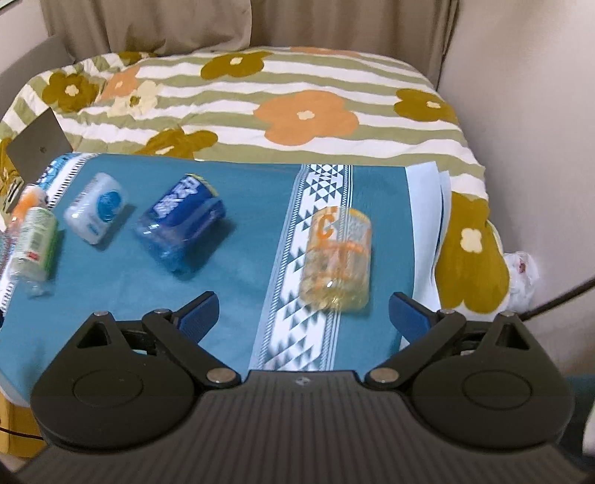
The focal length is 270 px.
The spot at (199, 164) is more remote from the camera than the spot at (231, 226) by 6.6 cm.
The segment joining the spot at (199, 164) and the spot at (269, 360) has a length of 27.5 cm.
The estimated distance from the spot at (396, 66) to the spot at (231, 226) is 106.3 cm.
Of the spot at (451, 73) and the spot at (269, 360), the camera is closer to the spot at (269, 360).
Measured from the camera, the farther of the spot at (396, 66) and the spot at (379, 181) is the spot at (396, 66).
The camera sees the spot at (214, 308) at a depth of 12.2 cm.
